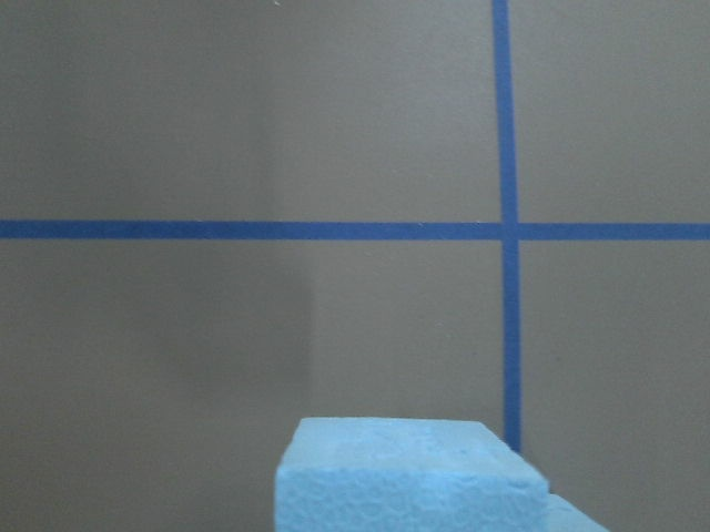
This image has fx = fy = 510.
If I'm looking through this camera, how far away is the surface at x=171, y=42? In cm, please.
Maybe 28.2 centimeters.
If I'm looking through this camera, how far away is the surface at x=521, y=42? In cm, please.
Maybe 30.3 centimeters.
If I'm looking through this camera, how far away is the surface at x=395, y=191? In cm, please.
Maybe 28.8 centimeters.
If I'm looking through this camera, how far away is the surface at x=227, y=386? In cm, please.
Maybe 27.1 centimeters.
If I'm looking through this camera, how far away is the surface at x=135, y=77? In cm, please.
Maybe 27.8 centimeters.
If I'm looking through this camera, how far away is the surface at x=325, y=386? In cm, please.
Maybe 27.7 centimeters.
